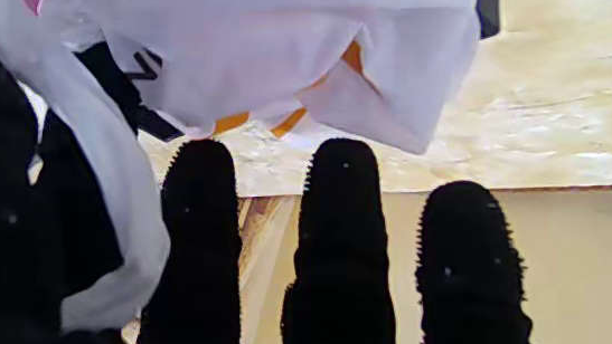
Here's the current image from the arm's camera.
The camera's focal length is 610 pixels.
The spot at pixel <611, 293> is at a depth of 0.391 m.
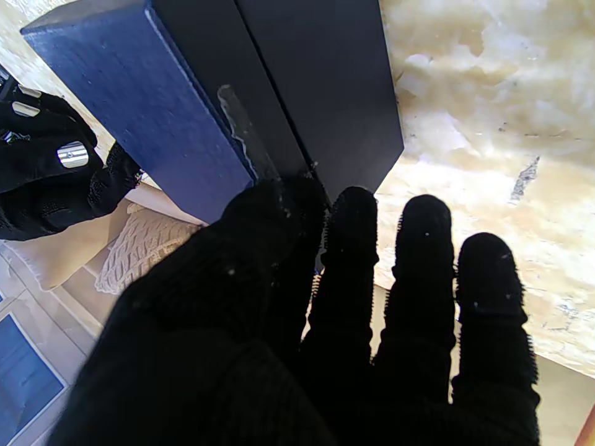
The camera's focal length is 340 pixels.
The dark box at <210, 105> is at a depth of 0.105 m.
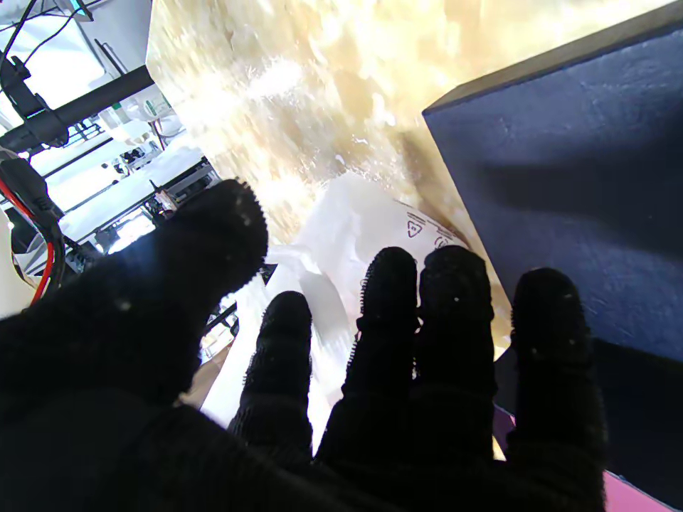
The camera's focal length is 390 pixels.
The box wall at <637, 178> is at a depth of 0.127 m.
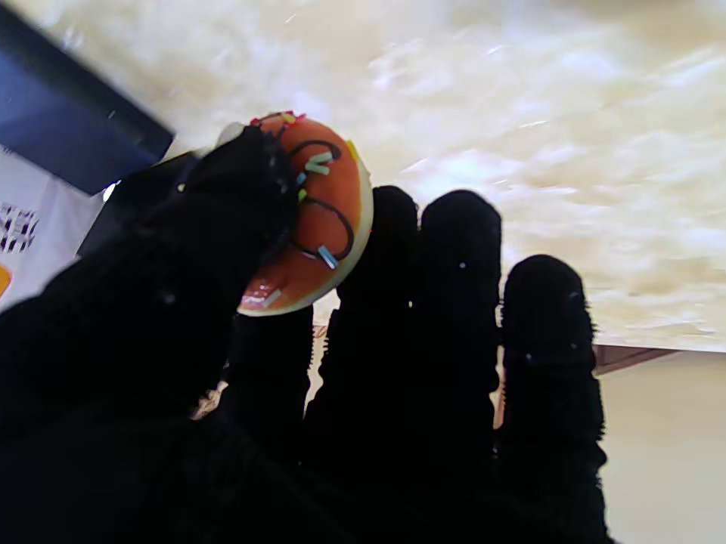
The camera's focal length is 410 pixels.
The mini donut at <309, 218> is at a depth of 0.099 m.
